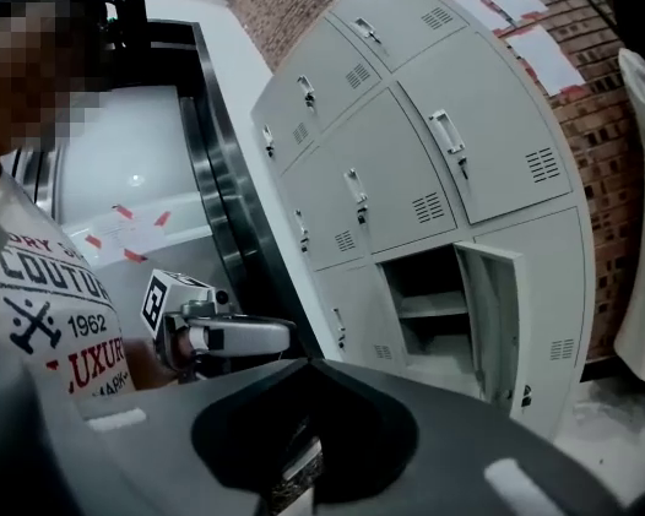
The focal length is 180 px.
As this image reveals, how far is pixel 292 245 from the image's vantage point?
0.812 metres

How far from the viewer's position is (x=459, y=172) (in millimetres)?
351

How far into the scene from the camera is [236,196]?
0.729 meters

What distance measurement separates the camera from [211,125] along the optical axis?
0.741 m

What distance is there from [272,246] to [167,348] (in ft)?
2.042

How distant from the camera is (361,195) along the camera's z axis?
1.818 feet

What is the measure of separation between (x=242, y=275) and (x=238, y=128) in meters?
0.732

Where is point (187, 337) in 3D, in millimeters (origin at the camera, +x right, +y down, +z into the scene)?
(-134, 77, 148)

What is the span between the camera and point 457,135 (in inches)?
12.86

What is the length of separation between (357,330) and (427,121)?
0.723 meters

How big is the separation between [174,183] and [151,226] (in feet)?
0.804

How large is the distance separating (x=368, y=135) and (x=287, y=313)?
2.205 feet

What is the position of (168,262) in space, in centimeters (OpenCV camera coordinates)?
(-64.3, 1.3, 63.9)

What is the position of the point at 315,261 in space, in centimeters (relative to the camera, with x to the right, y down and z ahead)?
(-2.8, 1.5, 77.4)

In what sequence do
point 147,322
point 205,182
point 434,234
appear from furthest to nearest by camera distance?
1. point 205,182
2. point 434,234
3. point 147,322

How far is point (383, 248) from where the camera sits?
55.2cm

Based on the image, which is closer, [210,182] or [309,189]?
[309,189]

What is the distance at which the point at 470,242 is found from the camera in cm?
38.2

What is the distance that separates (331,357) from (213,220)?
85.6cm

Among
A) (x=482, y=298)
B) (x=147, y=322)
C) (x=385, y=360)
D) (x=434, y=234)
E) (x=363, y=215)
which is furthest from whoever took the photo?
(x=385, y=360)

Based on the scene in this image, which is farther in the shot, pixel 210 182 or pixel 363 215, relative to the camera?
pixel 210 182

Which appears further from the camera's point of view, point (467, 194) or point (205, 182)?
point (205, 182)

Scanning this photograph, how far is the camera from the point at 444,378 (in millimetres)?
490
